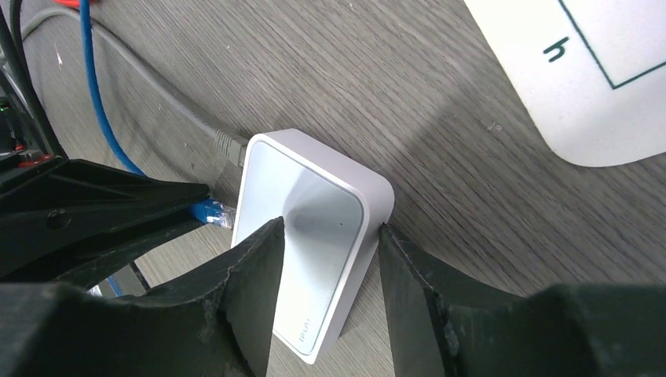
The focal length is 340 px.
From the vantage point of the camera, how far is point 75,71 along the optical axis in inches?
11.68

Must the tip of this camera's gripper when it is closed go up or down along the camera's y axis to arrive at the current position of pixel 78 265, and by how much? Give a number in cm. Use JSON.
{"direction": "down", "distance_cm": 2.0}

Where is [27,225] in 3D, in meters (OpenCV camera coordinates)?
(-0.126, 0.015, 0.138)

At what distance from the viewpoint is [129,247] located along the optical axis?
0.180m

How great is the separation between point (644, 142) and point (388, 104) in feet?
0.264

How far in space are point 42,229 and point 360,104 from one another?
0.147m

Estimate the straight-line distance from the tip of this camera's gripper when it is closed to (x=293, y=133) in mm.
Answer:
47

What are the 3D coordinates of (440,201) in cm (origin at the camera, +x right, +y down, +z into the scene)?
(4.2, 0.5, 13.4)

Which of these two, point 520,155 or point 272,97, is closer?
point 520,155

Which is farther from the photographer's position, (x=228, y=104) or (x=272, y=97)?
(x=228, y=104)

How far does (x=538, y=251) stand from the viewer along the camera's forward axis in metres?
0.118

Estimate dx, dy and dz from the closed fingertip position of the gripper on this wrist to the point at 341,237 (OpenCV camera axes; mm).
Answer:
(6, 2, -13)

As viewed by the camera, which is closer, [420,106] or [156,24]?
[420,106]

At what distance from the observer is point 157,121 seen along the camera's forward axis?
23.9 cm

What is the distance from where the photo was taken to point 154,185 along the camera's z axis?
0.205 m

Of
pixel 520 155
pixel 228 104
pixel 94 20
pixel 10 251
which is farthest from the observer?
pixel 94 20

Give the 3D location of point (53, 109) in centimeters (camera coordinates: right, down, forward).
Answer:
(-29.3, -8.3, 34.9)

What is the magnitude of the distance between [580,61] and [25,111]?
0.525 meters

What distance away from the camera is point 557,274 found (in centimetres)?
11.6

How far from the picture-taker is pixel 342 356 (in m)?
0.191

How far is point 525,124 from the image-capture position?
0.110 metres

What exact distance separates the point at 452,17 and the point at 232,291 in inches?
4.33

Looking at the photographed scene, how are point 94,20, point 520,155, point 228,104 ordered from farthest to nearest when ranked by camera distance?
point 94,20 → point 228,104 → point 520,155

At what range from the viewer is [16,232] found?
0.443ft

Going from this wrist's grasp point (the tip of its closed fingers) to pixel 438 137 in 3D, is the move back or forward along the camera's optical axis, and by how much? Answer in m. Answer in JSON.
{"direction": "back", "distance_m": 0.022}

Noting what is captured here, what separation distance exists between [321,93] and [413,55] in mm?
45

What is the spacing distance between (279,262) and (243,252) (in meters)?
0.040
